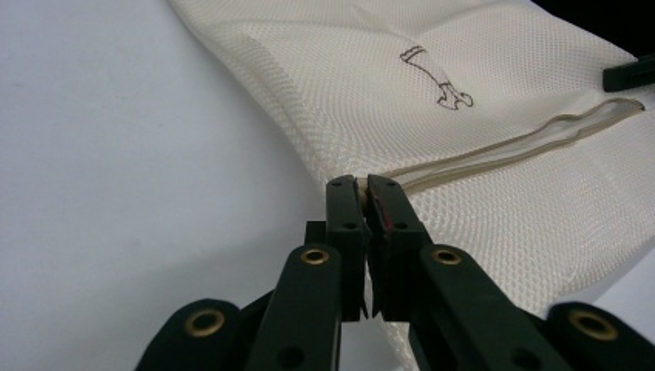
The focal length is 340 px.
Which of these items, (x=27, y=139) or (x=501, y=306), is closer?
(x=501, y=306)

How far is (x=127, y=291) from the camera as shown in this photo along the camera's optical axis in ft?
0.48

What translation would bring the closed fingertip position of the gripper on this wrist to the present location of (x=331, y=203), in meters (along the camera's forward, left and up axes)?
(-0.019, 0.009, 0.003)

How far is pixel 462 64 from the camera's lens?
320mm

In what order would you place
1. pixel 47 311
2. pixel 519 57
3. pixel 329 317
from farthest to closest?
pixel 519 57, pixel 47 311, pixel 329 317

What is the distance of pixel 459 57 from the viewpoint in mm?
324

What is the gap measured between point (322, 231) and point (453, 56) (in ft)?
0.96

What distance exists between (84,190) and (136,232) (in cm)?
3.6

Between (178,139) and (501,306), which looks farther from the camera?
(178,139)

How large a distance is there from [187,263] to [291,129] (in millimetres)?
88

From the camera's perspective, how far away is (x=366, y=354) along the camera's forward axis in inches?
6.16

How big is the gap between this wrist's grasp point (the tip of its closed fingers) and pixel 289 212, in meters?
0.08

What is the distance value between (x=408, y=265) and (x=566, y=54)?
0.37 meters

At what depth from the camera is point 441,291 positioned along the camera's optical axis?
0.205ft

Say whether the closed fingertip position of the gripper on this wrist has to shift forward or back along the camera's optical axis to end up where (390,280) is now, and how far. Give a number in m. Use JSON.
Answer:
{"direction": "back", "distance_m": 0.033}

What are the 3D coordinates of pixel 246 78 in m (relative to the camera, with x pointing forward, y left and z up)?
(0.212, 0.051, 0.068)

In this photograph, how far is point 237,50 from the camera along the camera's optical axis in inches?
8.71

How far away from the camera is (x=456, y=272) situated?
68 millimetres

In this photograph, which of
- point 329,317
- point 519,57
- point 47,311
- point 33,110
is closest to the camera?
point 329,317

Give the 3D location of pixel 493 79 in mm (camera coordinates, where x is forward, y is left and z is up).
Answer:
(319, -159, 102)

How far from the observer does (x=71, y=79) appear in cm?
20.5

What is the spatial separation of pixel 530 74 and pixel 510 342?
1.161ft

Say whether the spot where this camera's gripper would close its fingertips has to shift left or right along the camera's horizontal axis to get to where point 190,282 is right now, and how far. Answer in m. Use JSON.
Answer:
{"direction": "left", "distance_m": 0.073}

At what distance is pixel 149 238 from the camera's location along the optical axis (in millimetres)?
162

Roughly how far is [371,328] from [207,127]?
0.15 metres

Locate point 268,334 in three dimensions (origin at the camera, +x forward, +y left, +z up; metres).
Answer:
(0.053, 0.009, -0.023)

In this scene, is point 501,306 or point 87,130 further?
point 87,130
